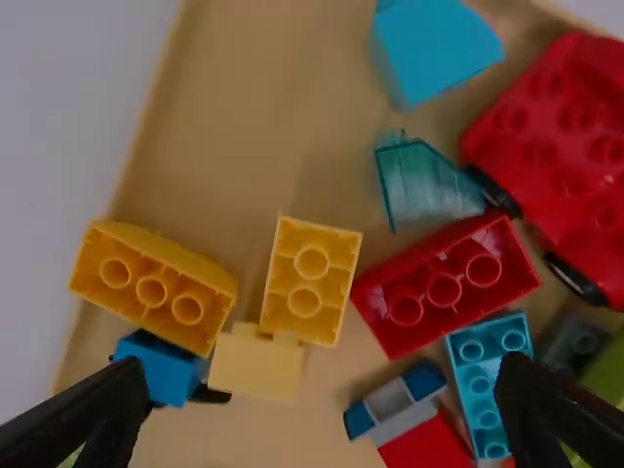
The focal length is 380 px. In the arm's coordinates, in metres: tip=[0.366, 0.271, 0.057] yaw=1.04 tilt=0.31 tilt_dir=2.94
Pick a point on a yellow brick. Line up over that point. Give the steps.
Yellow brick: at (310, 283)
Where the gripper would land: (337, 297)
Gap right in the image: about -0.010 m
Gap up in the image: about 0.006 m
Image right, in the arm's axes = (cos(yaw), sin(yaw)) = (cos(1.04), sin(1.04)) = (0.506, 0.862)
Image up, in the arm's axes = (-sin(yaw), cos(yaw)) = (-0.862, 0.506)
Move = gap right * image right + gap up * image up = -0.010 * (0.506, 0.862) + 0.006 * (-0.862, 0.506) = (-0.010, -0.006) m
New position = tip + move = (0.366, 0.271) + (-0.010, -0.006) = (0.356, 0.265) m
Length of the move = sqrt((-0.010)^2 + (-0.006)^2) = 0.012 m
Lined up before the move (within 0.02 m)? 0.012 < 0.02, so yes
